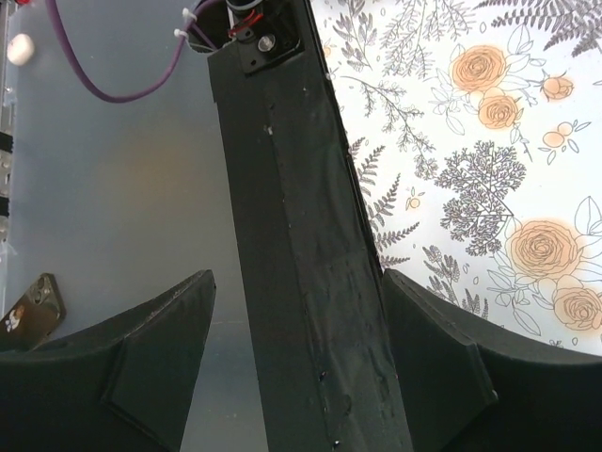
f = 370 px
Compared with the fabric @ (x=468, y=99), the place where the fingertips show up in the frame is lower.
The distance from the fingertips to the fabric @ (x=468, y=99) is 22.3 cm.
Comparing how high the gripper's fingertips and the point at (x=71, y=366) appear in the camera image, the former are higher.
